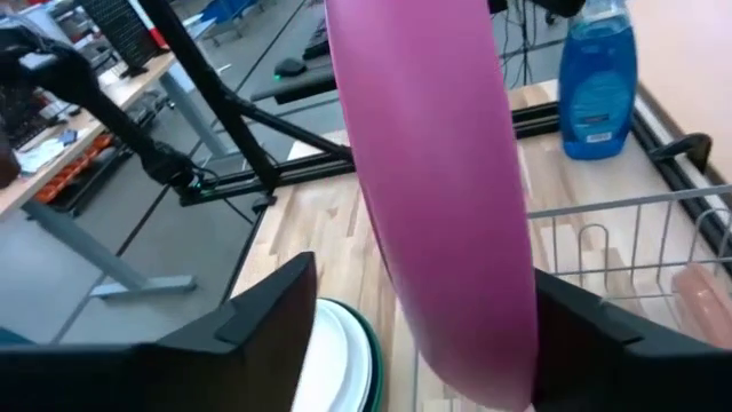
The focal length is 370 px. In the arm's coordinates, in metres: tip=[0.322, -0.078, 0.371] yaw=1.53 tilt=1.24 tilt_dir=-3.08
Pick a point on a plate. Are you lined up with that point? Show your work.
Plate: pixel (440, 196)
Where the gripper would land if lowered vertically: (405, 269)
Offset right in the picture ≈ 0.015 m
Offset up in the picture ≈ -0.022 m, ignoring height (the point only appears above the landing spot because of the viewpoint)
Picture right, in the arm's axes = (cos(yaw), sin(yaw)) = (cos(1.53), sin(1.53)) = (0.041, 0.999)
Picture up, in the arm's axes = (-sin(yaw), cos(yaw)) = (-0.999, 0.041)
Move = offset right × picture right + offset up × picture up = 0.015 × (0.041, 0.999) + (-0.022) × (-0.999, 0.041) = (0.023, 0.014) m
Target = tip + move = (0.322, -0.078) + (0.023, 0.014) = (0.345, -0.064) m
Distance to move = √(0.023² + 0.014²) = 0.027 m
Lined up (within 0.02 m)? 0.027 ≥ 0.02, so no
